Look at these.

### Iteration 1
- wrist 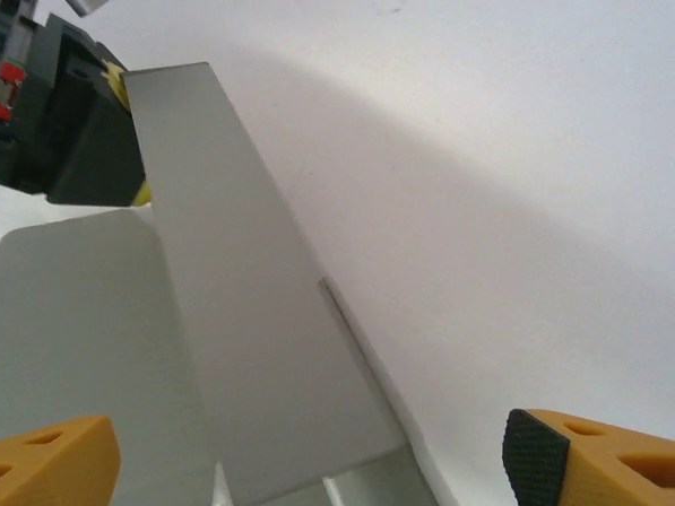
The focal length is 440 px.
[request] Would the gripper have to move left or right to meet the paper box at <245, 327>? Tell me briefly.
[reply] Left, no doubt.

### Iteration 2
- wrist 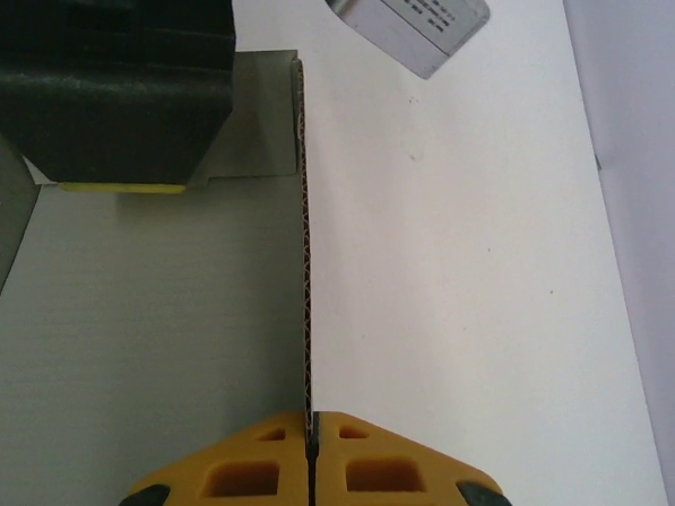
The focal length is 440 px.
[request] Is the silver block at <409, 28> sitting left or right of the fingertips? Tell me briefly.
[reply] Right.

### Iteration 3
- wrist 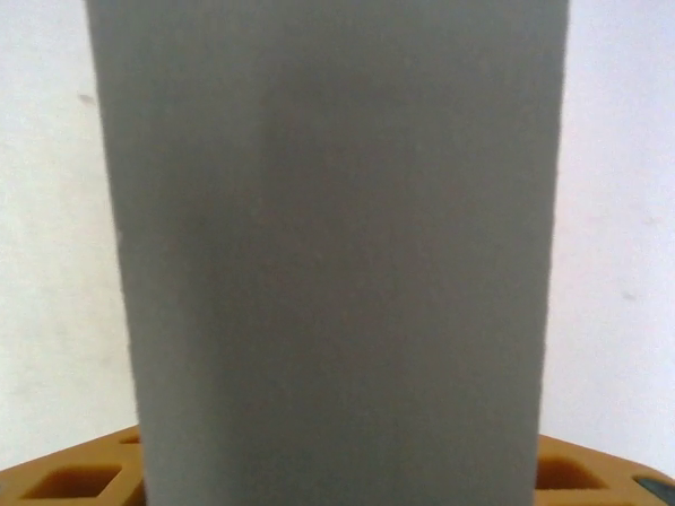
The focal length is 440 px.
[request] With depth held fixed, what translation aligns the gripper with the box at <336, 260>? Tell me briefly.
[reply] Translate 0.0 inches right and 2.1 inches up.
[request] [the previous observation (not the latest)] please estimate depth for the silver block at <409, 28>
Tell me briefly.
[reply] I'd estimate 4.2 inches.
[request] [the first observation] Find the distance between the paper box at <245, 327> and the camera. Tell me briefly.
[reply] Around 4.5 inches.
